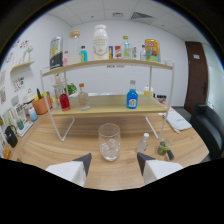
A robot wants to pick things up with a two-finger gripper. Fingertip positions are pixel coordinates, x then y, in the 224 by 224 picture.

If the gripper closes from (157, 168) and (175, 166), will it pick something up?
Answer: No

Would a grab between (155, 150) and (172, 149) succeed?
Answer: Yes

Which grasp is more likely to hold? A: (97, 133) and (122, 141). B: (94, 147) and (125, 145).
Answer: A

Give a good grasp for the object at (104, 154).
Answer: [[95, 138], [123, 136]]

